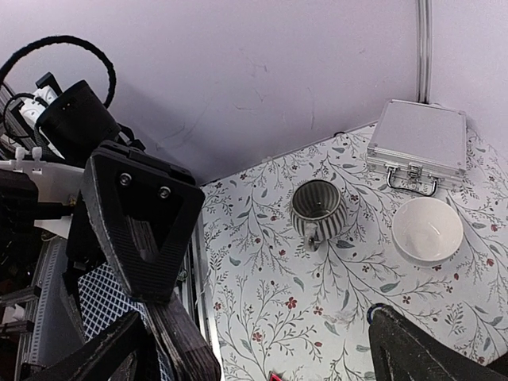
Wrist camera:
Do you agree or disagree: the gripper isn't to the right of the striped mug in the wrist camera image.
Agree.
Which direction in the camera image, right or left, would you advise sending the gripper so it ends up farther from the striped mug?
Left.
